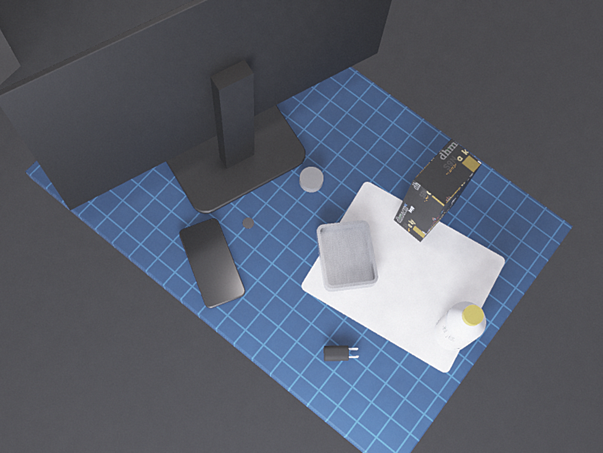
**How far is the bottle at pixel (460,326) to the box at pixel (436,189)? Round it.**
21 centimeters.

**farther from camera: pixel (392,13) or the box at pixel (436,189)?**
Pixel (392,13).

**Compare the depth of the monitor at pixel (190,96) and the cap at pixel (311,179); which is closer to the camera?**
The monitor.

